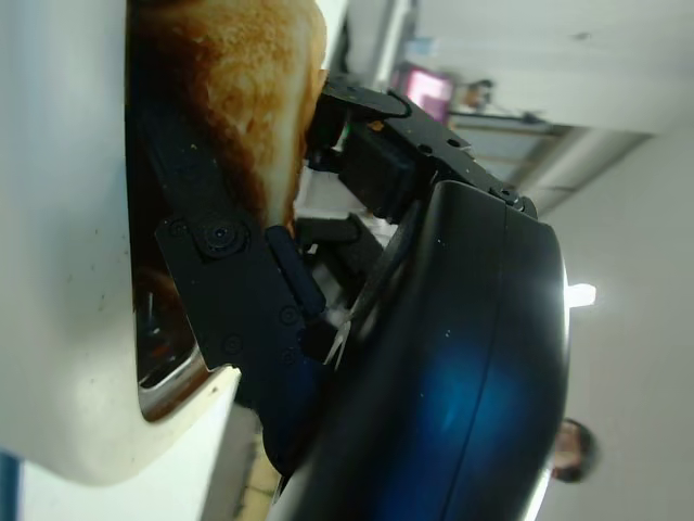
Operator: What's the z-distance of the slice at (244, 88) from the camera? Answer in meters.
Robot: 0.097
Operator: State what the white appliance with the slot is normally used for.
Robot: It is normally used for browning slices of bread with heat.
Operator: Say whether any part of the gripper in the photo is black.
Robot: Yes, the gripper has black parts.
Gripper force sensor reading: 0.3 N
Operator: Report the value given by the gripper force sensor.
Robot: 0.3 N
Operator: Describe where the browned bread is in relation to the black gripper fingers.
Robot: The browned bread is between the black gripper fingers.
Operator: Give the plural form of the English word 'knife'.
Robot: The plural of 'knife' is 'knives'.
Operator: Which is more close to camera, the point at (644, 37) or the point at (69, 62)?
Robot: point at (69, 62)
